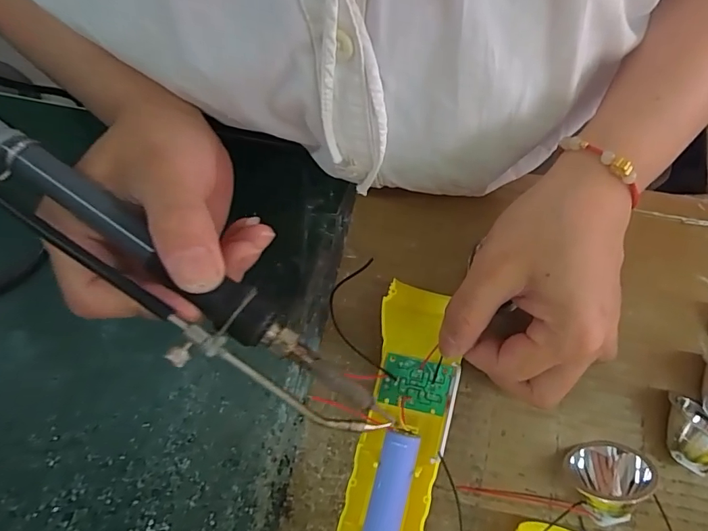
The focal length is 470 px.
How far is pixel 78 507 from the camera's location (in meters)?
0.26

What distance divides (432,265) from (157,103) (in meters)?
0.16

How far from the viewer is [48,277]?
0.30 meters

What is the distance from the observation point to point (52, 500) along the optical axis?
26.6 centimetres

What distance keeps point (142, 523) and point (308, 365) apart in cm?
14.0

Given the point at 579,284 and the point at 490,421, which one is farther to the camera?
the point at 490,421

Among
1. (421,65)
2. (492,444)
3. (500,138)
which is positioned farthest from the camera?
(492,444)

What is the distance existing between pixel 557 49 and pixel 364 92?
0.08 metres

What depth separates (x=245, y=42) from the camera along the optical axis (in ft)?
0.63

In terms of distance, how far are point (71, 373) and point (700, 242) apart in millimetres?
376

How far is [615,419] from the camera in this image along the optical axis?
0.24 metres

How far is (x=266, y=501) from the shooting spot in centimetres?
25.7

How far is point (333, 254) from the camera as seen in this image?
0.29 metres

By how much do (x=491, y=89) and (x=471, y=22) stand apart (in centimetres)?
3.2

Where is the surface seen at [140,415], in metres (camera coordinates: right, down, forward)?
(-0.114, 0.082, 0.277)

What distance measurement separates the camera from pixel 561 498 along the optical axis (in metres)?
0.23

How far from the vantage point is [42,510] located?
0.27m

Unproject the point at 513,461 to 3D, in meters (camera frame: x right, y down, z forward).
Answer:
(0.088, 0.106, 0.243)

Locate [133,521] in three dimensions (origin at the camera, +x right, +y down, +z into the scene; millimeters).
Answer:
(-110, 131, 261)

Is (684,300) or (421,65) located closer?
(421,65)

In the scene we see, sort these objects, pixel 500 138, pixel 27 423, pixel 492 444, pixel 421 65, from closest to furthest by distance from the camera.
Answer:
pixel 421 65 → pixel 500 138 → pixel 492 444 → pixel 27 423

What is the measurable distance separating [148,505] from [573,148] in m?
0.28

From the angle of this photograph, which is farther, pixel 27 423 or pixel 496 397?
pixel 27 423
